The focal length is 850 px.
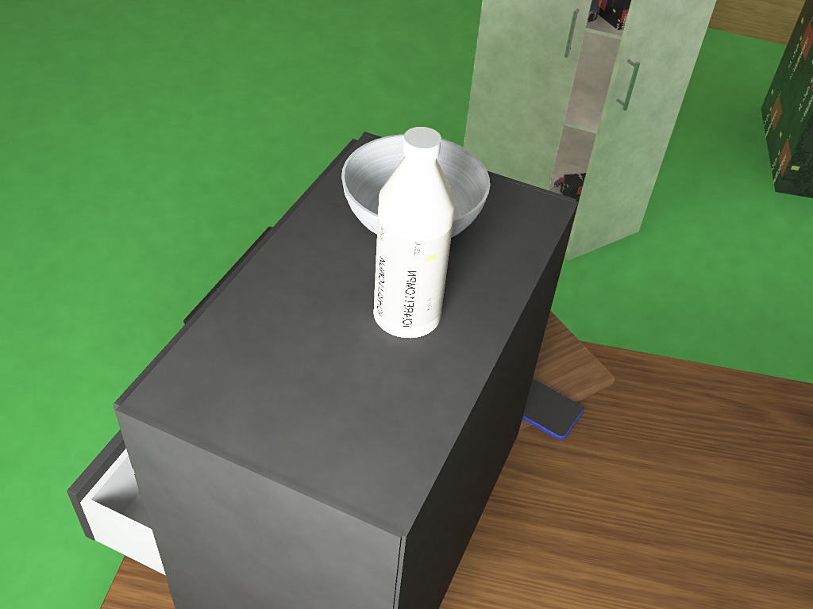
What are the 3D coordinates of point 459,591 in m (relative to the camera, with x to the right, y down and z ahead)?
(0.068, 0.373, 1.108)

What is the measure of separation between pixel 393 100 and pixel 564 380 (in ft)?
6.33

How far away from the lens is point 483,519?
46.58 inches

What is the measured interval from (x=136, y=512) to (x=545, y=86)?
1785 millimetres

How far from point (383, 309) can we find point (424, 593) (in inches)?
12.46

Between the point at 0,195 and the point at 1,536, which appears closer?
the point at 1,536

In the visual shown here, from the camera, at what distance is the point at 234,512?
760 millimetres

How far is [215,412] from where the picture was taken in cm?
73.3

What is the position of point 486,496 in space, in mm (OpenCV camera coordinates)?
(108, 259, 1155)

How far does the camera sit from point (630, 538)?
1.18 metres

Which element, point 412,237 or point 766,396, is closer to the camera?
point 412,237

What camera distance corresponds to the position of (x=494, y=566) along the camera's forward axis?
1135 mm

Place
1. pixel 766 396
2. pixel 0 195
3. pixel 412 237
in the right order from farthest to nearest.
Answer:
pixel 0 195
pixel 766 396
pixel 412 237

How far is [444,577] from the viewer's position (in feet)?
3.34

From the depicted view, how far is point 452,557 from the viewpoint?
1.02 metres

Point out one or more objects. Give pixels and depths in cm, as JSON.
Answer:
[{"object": "bottle", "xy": [414, 239], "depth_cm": 71.7}]

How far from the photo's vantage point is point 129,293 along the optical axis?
7.624ft

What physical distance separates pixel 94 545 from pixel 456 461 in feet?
4.27
